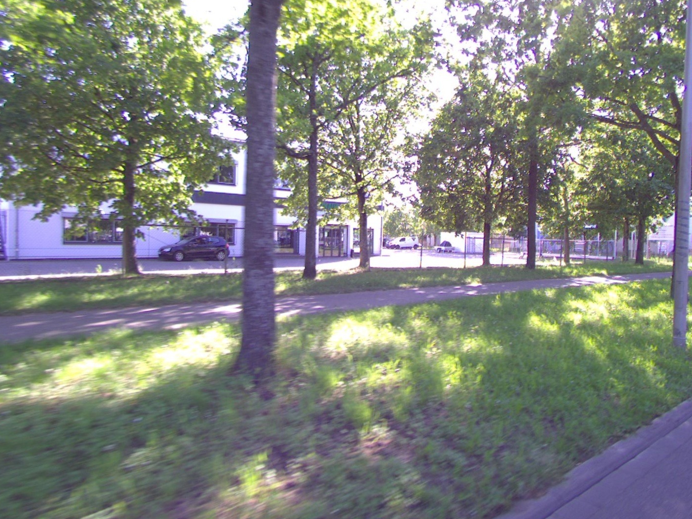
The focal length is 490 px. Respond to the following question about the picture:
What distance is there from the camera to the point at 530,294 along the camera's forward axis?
1115 centimetres

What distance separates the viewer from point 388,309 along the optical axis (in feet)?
27.9

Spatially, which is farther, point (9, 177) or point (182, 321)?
point (9, 177)

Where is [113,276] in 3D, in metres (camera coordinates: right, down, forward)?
(-6.29, 0.45, 13.42)

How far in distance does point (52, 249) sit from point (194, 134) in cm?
1613

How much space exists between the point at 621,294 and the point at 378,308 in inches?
270

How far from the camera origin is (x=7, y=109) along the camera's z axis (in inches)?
491

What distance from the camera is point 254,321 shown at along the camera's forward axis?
7.14 metres

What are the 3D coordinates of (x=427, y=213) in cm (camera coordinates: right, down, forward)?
(454, -243, 2687)

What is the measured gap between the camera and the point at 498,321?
7964mm

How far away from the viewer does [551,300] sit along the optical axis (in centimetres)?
1038

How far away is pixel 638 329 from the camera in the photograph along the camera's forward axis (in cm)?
751

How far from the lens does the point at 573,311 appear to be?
8763 mm

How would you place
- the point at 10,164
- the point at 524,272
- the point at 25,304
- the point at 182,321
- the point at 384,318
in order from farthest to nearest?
the point at 524,272
the point at 10,164
the point at 25,304
the point at 384,318
the point at 182,321

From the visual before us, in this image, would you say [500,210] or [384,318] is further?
[500,210]

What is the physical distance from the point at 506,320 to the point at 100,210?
37.7 ft

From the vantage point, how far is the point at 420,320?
7.92m

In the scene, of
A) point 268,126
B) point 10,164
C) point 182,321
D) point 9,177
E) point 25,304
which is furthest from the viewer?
point 10,164

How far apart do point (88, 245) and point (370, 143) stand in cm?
1883

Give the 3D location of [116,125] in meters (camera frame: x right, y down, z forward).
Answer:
(-6.94, -3.93, 14.92)

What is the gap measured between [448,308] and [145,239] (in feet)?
34.0

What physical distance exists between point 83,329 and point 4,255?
970 inches

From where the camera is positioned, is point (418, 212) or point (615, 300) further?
point (418, 212)
